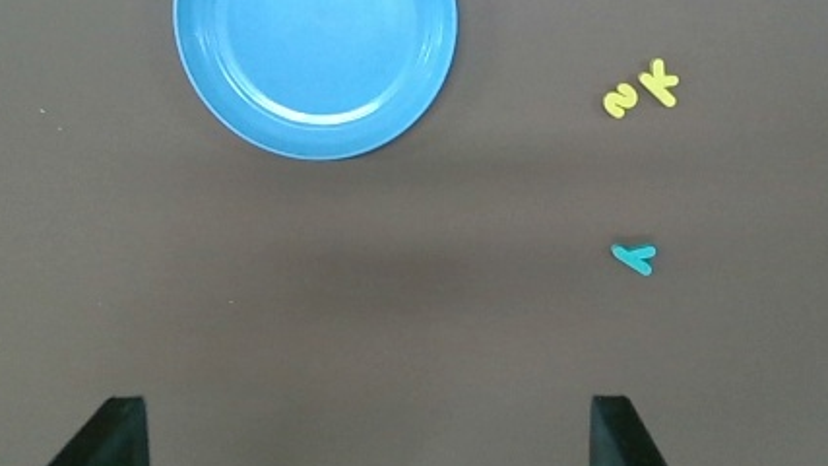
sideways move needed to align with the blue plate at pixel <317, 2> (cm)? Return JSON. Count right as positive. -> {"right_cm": -6.4}
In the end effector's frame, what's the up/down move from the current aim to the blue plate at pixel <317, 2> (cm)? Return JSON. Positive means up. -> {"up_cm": 11.9}
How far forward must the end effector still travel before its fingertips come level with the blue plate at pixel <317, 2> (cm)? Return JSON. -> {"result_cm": 38.8}
